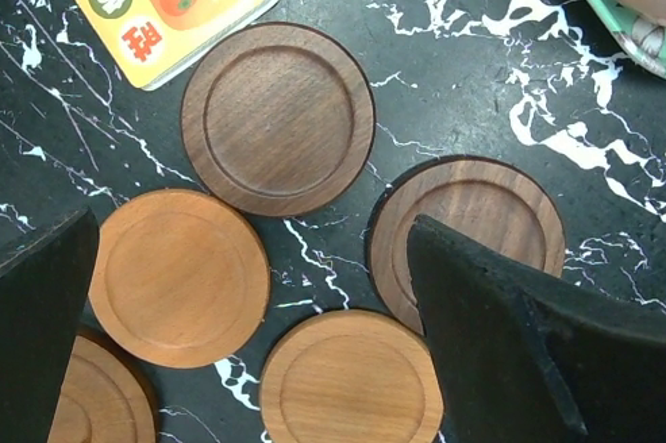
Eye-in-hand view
**Question:** If the dark brown coaster at [482, 197] were dragged vertically to the bottom of the photo, would the bottom-right quarter contain it?
**Answer:** yes

**Question:** To back away from the light orange coaster at [181, 274], should the gripper move toward the left or right side of the image?
**Answer:** right

